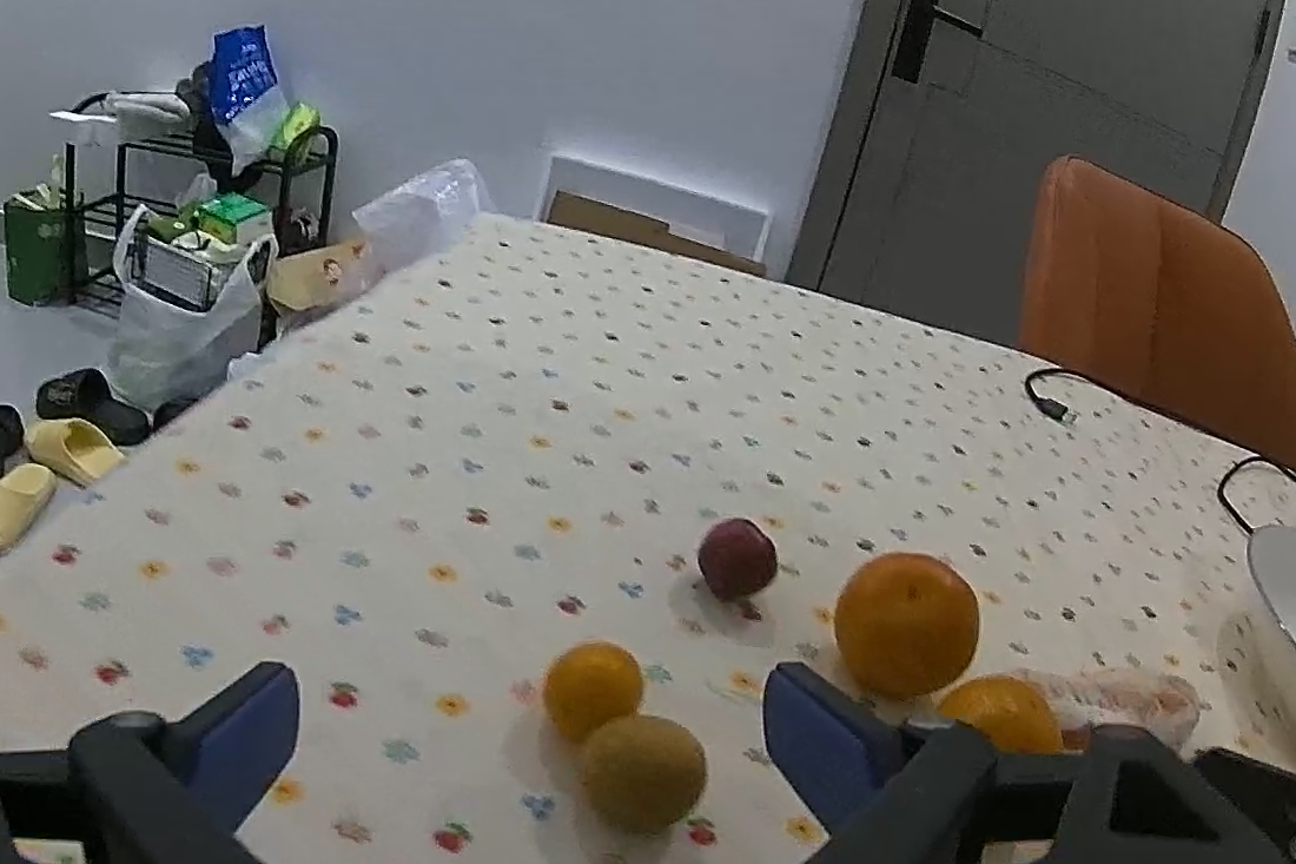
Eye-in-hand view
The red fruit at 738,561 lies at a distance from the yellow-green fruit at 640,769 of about 0.093 m.
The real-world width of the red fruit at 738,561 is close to 0.023 m.
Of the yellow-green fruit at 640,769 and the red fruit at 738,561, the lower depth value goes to the yellow-green fruit.
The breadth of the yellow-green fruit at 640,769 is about 0.027 m.
